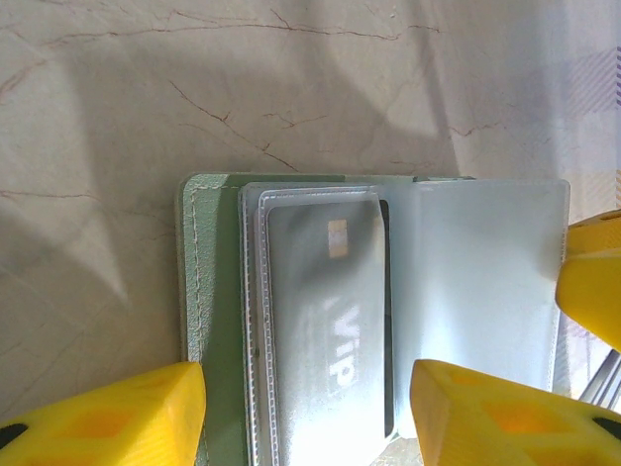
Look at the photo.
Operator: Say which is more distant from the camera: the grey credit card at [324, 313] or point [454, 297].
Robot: Point [454, 297] lies farther out.
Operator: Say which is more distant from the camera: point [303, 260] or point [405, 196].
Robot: Point [405, 196] lies farther out.
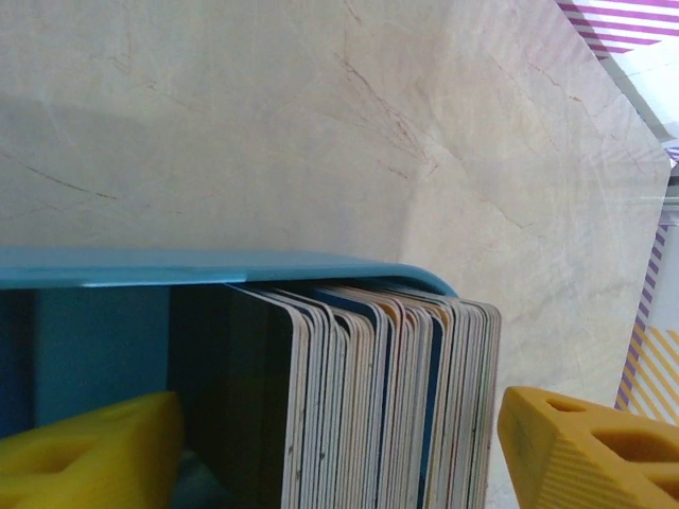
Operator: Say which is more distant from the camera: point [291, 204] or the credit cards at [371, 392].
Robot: Point [291, 204] lies farther out.
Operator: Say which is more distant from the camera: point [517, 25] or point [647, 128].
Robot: Point [647, 128] lies farther out.
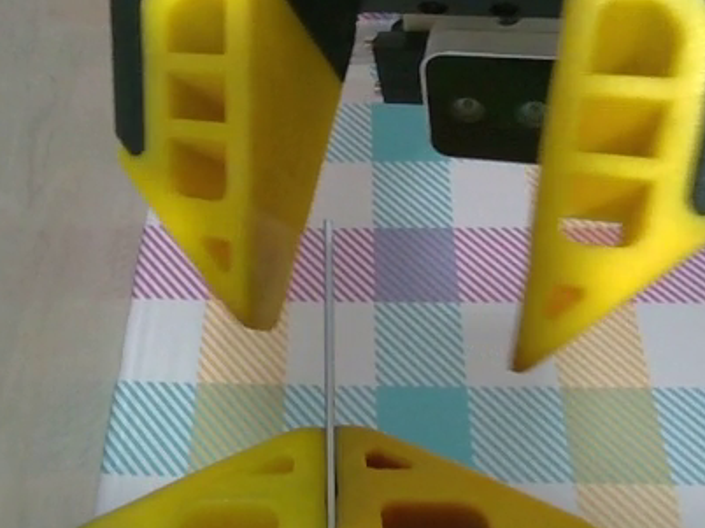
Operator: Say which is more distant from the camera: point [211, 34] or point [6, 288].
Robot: Point [6, 288] lies farther out.
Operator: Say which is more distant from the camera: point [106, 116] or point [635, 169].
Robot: Point [106, 116] lies farther out.
